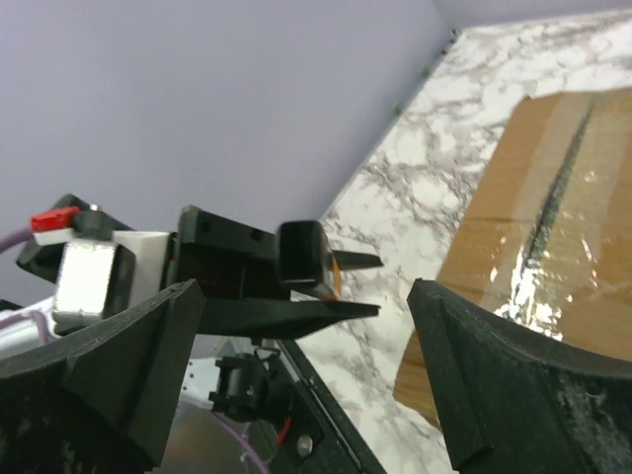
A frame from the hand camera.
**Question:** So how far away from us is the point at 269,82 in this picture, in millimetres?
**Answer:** 722 millimetres

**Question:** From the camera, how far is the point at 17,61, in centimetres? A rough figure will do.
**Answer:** 55 centimetres

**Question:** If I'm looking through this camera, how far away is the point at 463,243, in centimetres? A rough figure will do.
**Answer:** 32 centimetres

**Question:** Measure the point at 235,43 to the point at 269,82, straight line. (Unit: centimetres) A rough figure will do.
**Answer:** 9 centimetres

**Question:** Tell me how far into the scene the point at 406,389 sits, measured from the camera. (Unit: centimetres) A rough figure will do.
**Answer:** 29 centimetres

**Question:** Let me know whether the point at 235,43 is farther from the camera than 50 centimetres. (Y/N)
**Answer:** Y

